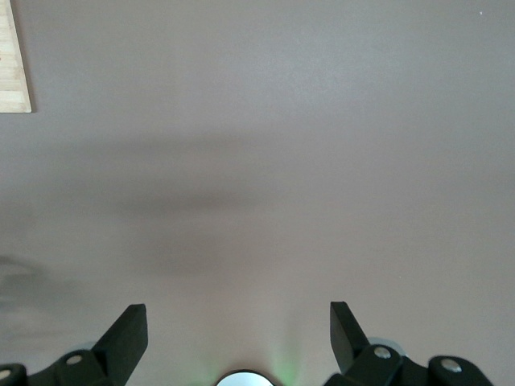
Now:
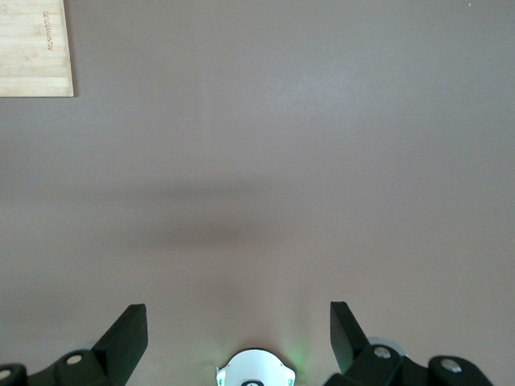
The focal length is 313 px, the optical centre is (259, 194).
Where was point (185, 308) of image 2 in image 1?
[169, 332]
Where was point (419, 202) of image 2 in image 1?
[414, 223]
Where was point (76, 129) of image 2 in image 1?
[37, 149]
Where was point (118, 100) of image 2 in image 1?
[84, 118]
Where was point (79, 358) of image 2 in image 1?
on the gripper
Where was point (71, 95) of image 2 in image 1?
[28, 111]
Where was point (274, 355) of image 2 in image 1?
[263, 377]
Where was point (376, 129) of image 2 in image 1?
[371, 149]
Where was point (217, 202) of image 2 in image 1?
[200, 226]
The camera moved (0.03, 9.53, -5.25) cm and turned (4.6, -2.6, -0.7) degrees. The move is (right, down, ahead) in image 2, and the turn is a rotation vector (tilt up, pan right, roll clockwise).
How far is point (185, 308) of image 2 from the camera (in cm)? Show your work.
In image 1: (169, 332)
Lens distortion: small
With the camera's turn undone = (169, 332) rotated by (-4.6, 2.6, 0.7) degrees = (179, 360)
Disparity in y = 360 - 308 = 52 px
Pixels from centre = 360 - 194 = 166 px
Depth = (focal length * move down - pixels from centre * move ahead) / disparity = (313 * 9.53 - 166 * (-5.25)) / 52 = (2982.89 - (-871.5)) / 52 = 3854.39 / 52 = 74.1 cm
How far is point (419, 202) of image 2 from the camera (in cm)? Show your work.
In image 1: (414, 223)
Lens distortion: small
With the camera's turn undone = (414, 223) rotated by (-4.6, 2.6, 0.7) degrees = (433, 252)
Disparity in y = 252 - 202 = 50 px
Pixels from centre = 252 - 194 = 58 px
Depth = (focal length * move down - pixels from centre * move ahead) / disparity = (313 * 9.53 - 58 * (-5.25)) / 50 = (2982.89 - (-304.5)) / 50 = 3287.39 / 50 = 65.7 cm
